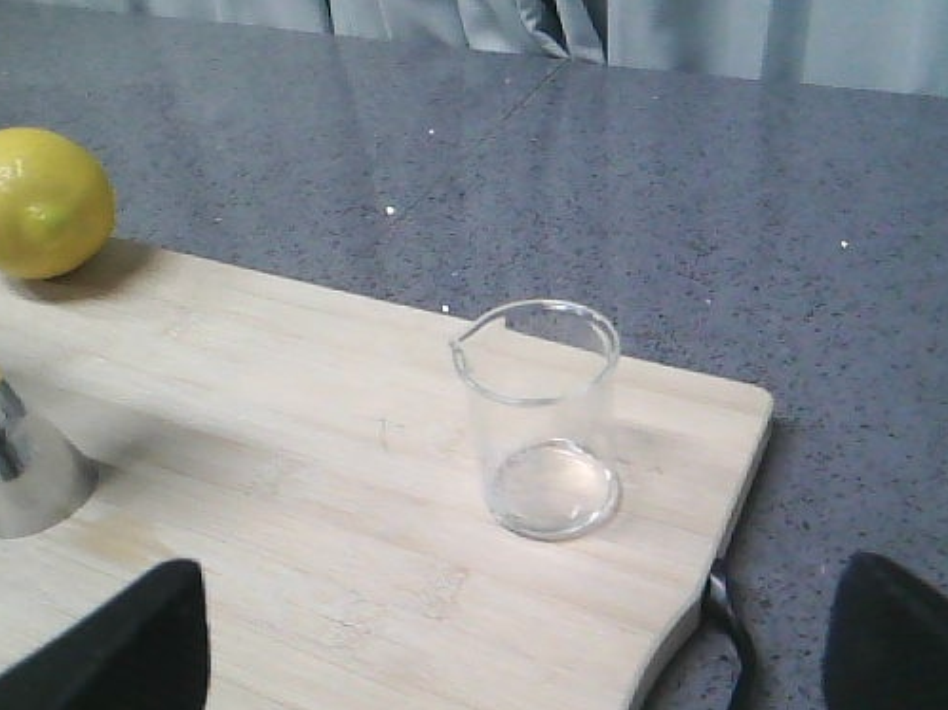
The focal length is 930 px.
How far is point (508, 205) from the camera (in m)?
0.502
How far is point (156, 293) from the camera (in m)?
0.417
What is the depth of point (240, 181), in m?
0.544
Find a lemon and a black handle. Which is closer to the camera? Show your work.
Lemon: pixel (42, 190), depth ~ 38.8 cm
Black handle: pixel (719, 598), depth ~ 27.8 cm
Depths: 27.8 < 38.8
Answer: black handle
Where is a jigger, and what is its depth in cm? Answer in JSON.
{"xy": [29, 477], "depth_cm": 30.5}
